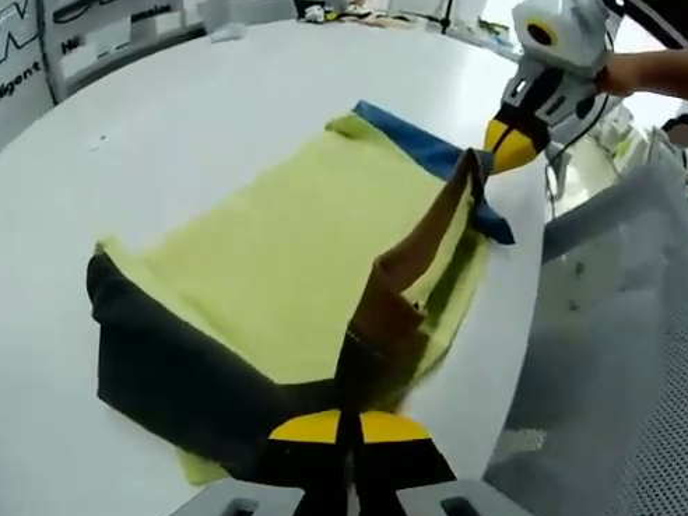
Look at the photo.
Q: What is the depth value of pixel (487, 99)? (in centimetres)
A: 53.9 cm.
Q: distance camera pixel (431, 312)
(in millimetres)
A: 194 mm.
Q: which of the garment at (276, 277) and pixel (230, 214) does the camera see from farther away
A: Pixel (230, 214).
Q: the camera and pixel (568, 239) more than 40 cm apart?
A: No.
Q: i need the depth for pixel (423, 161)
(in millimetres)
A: 275 mm.
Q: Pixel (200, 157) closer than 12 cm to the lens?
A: No.
